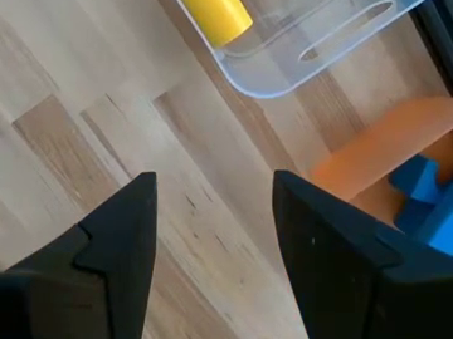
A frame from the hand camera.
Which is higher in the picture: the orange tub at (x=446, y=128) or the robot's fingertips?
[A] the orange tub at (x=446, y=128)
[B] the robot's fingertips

A

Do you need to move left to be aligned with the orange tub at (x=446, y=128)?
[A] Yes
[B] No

B

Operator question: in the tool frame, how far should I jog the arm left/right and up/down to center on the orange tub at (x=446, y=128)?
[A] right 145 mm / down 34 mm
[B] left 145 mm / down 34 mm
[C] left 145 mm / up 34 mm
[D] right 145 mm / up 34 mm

A

